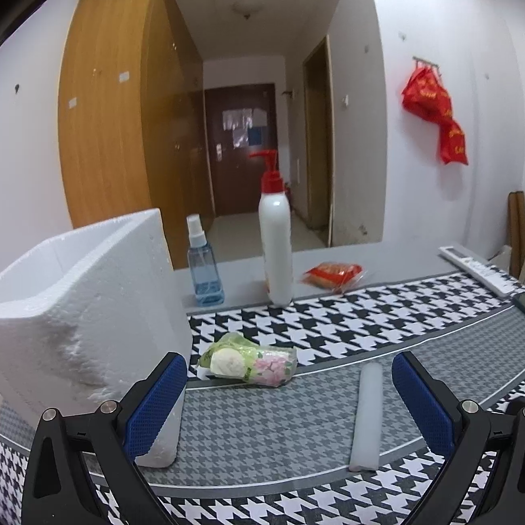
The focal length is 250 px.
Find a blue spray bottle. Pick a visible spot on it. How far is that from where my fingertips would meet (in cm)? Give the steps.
Where the fingertips would meet: pixel (288, 345), depth: about 13.1 cm
Blue spray bottle: pixel (209, 292), depth: about 34.1 cm
Forward = object depth - fingertip depth = 34.1 - 13.1 = 21.0 cm
Right of the fingertips: about -11.2 cm
Down from the fingertips: about -1.8 cm
Total distance = sqrt(forward^2 + right^2 + down^2) = sqrt(21.0^2 + (-11.2)^2 + (-1.8)^2) = 23.9 cm
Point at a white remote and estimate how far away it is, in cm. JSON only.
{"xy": [487, 274], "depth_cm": 34.3}
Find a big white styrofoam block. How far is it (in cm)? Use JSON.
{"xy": [83, 316], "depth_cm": 8.8}
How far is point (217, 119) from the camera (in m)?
2.970
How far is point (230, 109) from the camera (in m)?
2.935
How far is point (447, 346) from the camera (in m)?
0.245
